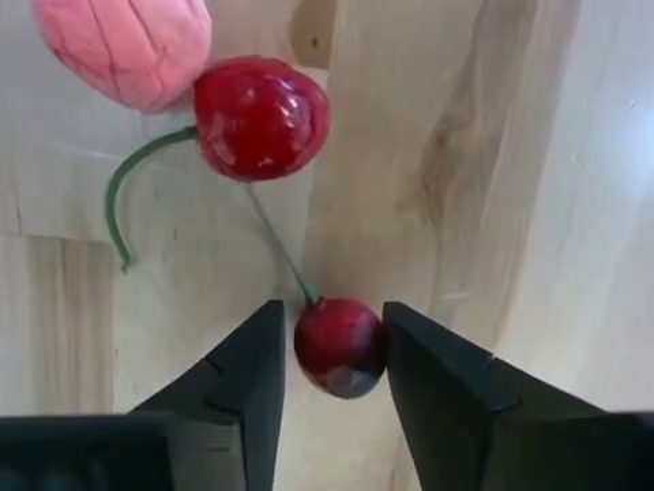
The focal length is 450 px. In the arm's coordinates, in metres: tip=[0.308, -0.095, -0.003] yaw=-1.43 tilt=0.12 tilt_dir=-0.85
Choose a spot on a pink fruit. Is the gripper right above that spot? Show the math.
Pink fruit: pixel (121, 49)
Spot straight below the gripper: (346, 319)
Error right in the picture ~ -0.041 m
Error up in the picture ~ 0.058 m
Picture right, in the arm's axes = (cos(yaw), sin(yaw)) = (cos(-1.43), sin(-1.43)) = (0.140, -0.990)
Picture up, in the arm's axes = (-sin(yaw), cos(yaw)) = (0.990, 0.140)
Move = error right * picture right + error up * picture up = -0.041 * (0.140, -0.990) + 0.058 * (0.990, 0.140) = (0.052, 0.049) m
Target = tip + move = (0.308, -0.095) + (0.052, 0.049) = (0.360, -0.046) m
Length of the move = sqrt(0.052**2 + 0.049**2) = 0.071 m
Lined up (within 0.02 m)? 0.071 >= 0.02, so no
